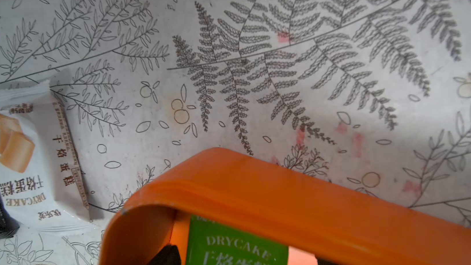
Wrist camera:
<question>What's the left-right and up-down distance between where the gripper is pointing and the white packet?</question>
<answer>12.0 centimetres to the left, 4.1 centimetres up.</answer>
<question>Along the gripper's pointing direction, how far is the fingertip plane from the white packet?</question>
<answer>Around 3.5 centimetres.</answer>
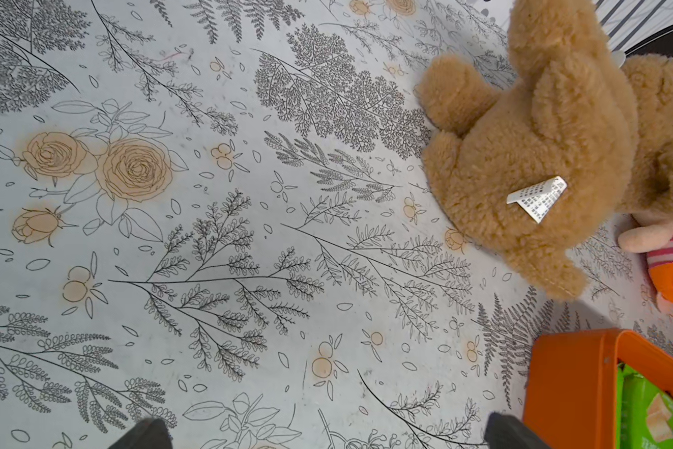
<question>What's the left-right and up-down distance between where the gripper is pointing and the brown teddy bear near [544, 129]?</question>
<answer>13.6 centimetres to the right, 4.8 centimetres up.</answer>
<question>Along the gripper's pointing direction, how far is the fingertip plane from the brown teddy bear near [544, 129]?</question>
<answer>Around 15.2 centimetres.</answer>
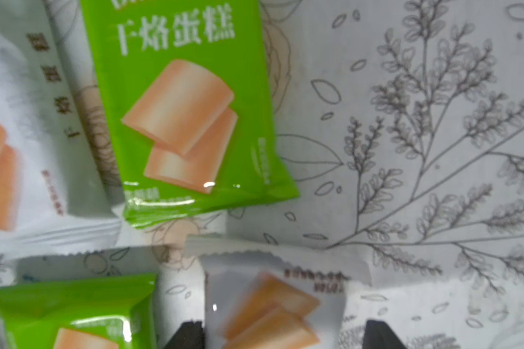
<question>What's the left-right and up-down distance between where the gripper is pointing and the white packet near [273, 312]?</question>
<answer>0.3 centimetres to the left, 1.1 centimetres up.</answer>
